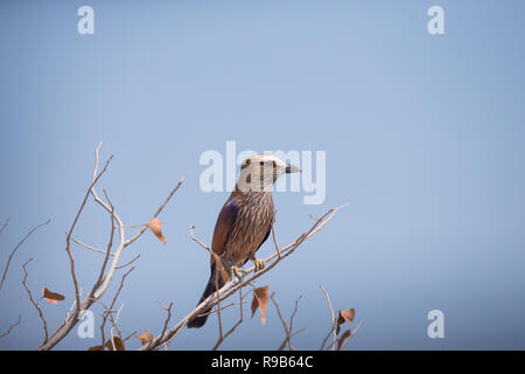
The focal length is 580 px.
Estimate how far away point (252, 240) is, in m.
1.07
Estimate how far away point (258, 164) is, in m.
1.03
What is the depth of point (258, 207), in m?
1.06
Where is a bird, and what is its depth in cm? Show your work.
Pixel: (244, 223)
Edges: (197, 326), (272, 156)
Span in pixels = sqrt((272 - 197)^2 + (326 - 156)^2) = 186 px
True span: about 34.1 cm
Distance from the camera = focal length * true span / span in pixels = 580 * 34.1 / 186 = 106.3 cm
